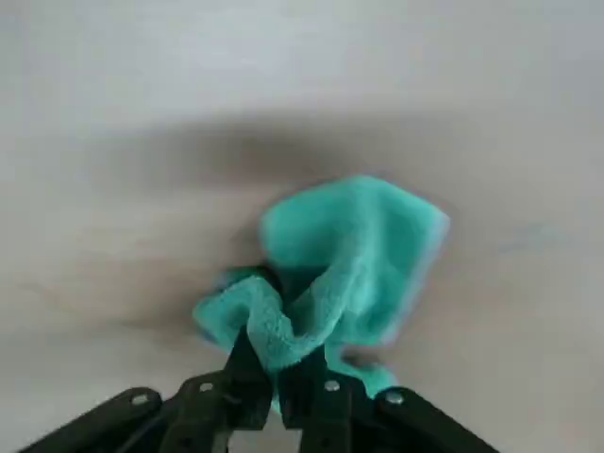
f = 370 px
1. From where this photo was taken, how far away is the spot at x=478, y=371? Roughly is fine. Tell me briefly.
It's roughly 9 inches from the lens.
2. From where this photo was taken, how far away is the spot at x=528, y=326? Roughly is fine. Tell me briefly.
It's roughly 8 inches from the lens.
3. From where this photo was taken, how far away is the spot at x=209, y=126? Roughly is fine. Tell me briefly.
It's roughly 6 inches from the lens.
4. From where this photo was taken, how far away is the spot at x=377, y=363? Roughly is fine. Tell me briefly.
It's roughly 8 inches from the lens.
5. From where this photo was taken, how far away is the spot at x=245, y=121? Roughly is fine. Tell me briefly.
It's roughly 6 inches from the lens.
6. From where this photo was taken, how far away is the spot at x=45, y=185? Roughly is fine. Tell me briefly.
It's roughly 6 inches from the lens.
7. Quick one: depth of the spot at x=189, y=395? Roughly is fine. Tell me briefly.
Somewhere near 4 inches.
